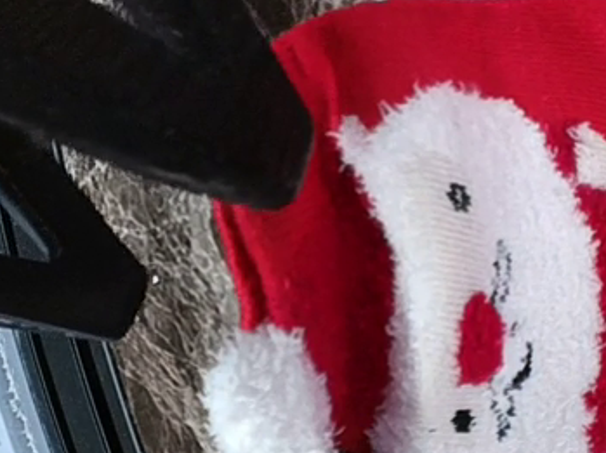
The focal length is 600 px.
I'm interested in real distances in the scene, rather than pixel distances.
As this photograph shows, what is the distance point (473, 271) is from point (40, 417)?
17.5cm

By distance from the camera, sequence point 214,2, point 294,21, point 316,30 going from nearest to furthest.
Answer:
point 214,2
point 316,30
point 294,21

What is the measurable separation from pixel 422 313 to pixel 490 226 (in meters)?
0.015

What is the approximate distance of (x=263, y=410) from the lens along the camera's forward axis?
0.066 m

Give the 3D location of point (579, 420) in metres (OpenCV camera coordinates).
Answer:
(0.039, 0.027, 0.075)

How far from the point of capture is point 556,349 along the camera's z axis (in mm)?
76

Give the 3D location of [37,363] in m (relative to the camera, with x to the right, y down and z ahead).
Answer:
(-0.093, 0.046, 0.189)

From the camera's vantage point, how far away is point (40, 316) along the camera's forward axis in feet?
0.264

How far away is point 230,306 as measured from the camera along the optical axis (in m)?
0.129

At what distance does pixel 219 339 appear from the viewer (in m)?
0.132

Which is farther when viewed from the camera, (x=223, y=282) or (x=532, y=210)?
(x=223, y=282)

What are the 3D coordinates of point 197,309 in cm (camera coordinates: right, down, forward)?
(-2.5, 1.9, 13.6)

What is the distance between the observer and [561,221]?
0.077 meters

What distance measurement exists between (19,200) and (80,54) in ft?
0.161

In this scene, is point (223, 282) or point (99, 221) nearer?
point (99, 221)

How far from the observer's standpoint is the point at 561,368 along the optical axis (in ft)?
0.248

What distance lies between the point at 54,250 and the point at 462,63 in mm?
67

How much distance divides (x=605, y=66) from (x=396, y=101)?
0.099ft

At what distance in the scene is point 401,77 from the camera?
0.265ft

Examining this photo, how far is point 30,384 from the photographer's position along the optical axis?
0.192m

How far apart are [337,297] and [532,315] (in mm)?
27

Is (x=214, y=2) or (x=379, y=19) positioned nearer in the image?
(x=214, y=2)

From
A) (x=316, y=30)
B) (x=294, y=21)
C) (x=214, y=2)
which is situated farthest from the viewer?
(x=294, y=21)
